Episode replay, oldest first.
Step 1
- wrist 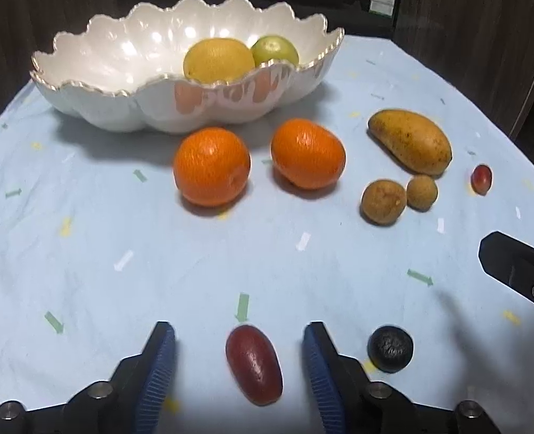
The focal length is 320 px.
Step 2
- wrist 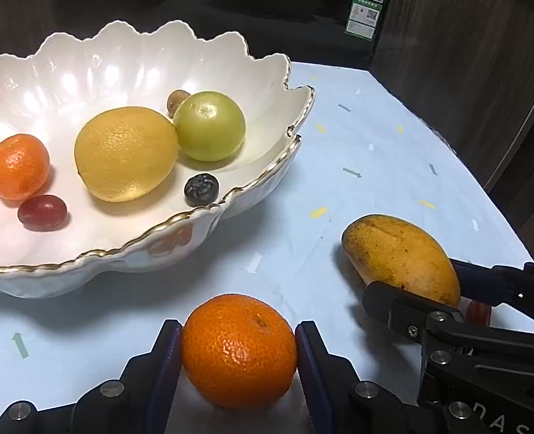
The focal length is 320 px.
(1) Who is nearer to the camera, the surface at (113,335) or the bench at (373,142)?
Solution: the surface at (113,335)
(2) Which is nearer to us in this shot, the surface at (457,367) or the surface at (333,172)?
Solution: the surface at (457,367)
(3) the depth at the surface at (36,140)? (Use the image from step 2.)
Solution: 16.4 cm
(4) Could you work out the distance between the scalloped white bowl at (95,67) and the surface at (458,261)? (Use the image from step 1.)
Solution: 36.3 cm
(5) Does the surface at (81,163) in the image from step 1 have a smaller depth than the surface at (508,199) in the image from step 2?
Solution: yes
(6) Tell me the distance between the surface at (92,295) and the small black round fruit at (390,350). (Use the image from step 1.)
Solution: 14.1 cm
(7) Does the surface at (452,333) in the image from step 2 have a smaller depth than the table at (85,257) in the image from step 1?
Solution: yes
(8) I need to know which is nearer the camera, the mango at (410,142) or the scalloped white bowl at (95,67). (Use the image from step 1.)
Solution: the mango
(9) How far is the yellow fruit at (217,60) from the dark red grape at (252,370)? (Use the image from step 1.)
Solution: 21.8 cm
